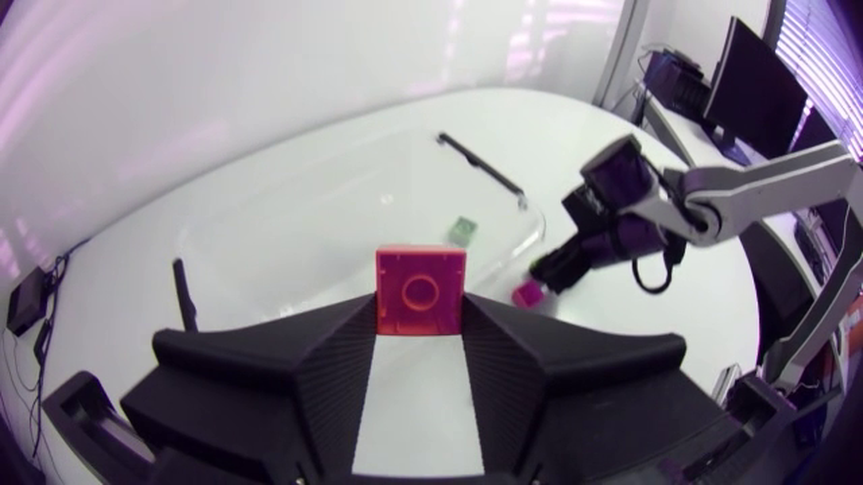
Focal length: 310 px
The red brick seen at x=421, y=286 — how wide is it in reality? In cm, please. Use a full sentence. The red brick seen at x=421, y=286 has a width of 3.0 centimetres.
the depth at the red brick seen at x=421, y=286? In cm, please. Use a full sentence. Seen from the camera, the red brick seen at x=421, y=286 lies at a depth of 10.3 centimetres.
